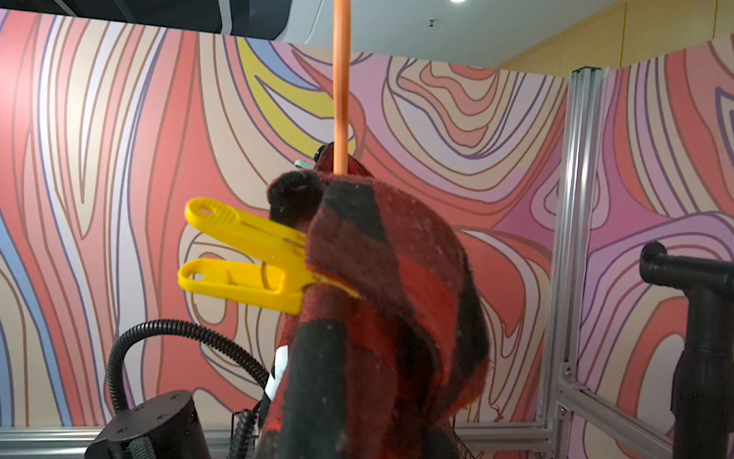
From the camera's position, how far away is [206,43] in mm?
555

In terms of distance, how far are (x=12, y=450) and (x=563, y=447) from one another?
0.853 metres

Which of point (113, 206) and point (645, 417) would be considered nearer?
point (113, 206)

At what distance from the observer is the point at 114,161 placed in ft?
1.731

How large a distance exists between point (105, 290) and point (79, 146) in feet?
0.640

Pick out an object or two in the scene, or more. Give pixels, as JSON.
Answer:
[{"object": "yellow clothespin", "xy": [246, 267]}]

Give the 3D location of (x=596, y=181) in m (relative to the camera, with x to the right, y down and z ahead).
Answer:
(0.361, -0.072, 0.707)

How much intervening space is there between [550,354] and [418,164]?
1.236 ft

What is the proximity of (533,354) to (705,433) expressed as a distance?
0.441 m

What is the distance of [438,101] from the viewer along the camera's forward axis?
665 mm

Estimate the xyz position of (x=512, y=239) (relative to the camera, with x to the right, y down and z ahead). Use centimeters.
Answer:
(23.6, 1.6, 71.7)

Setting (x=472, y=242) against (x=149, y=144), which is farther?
(x=472, y=242)

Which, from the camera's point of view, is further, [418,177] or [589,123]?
[589,123]

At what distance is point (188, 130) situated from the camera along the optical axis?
55.5 centimetres

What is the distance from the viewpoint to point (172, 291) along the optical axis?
1.850 feet

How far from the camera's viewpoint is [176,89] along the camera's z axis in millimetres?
547

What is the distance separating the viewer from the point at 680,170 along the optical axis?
1.957ft

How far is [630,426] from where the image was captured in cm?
61.2
